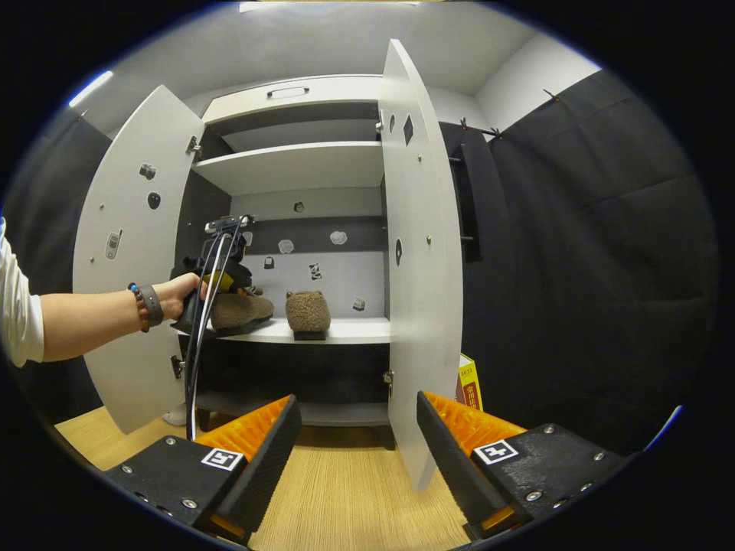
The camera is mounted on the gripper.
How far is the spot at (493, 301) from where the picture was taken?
Depth: 34.6 in.
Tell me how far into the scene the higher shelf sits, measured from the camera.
About 21.5 in.
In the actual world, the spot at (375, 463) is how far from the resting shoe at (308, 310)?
The distance is about 16.7 in.
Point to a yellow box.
(469, 383)
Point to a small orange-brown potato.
This image doesn't seem to have a small orange-brown potato in it.
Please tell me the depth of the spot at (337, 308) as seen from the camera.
The depth is 29.5 in.
